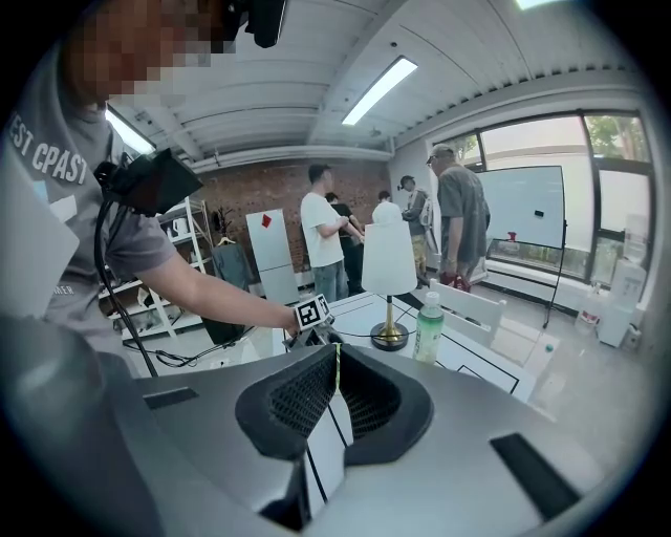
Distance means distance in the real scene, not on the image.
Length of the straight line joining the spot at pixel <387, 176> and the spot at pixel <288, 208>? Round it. I'd say 2.5 m.
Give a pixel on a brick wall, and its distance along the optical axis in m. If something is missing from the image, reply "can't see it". <251, 188>, 2.4 m
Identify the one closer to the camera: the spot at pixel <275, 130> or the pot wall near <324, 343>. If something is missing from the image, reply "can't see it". can't see it
